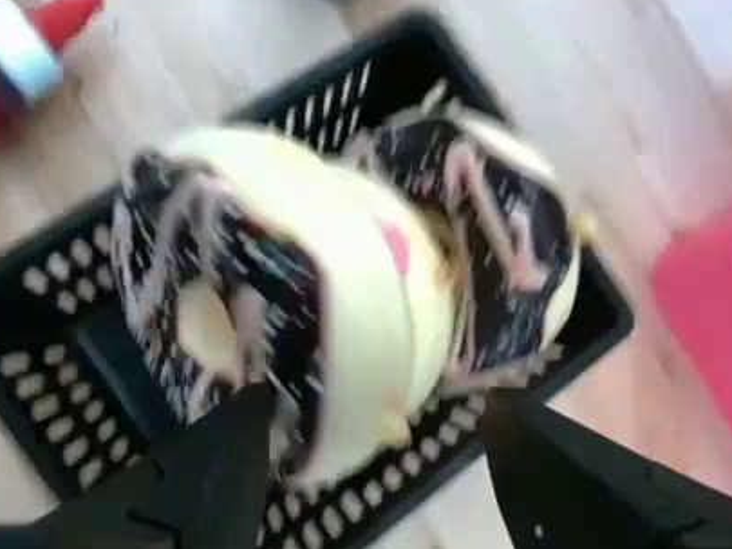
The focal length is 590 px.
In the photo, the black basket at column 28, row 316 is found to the left of the gripper.
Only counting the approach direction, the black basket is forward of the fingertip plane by 51 mm.
